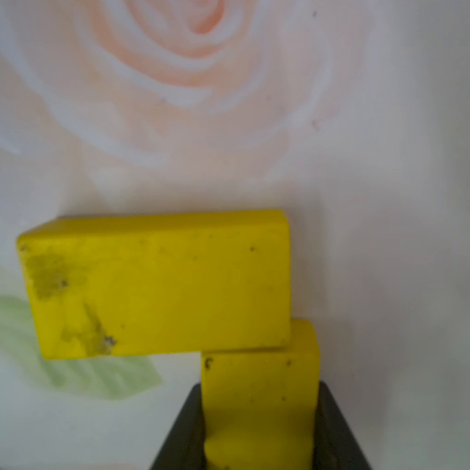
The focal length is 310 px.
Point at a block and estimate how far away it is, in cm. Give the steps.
Pixel: (144, 284)
Edges: (28, 291), (289, 276)
Size in the image = √((289 - 28)² + (291 - 276)²) = 261 px
Real size ≈ 6.0 cm
Distance from the camera = focal length × real size / size in the image = 310 × 6.0 / 261 = 7.1 cm
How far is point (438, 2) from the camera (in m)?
0.076
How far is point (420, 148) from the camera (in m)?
0.084
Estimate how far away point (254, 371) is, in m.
0.078
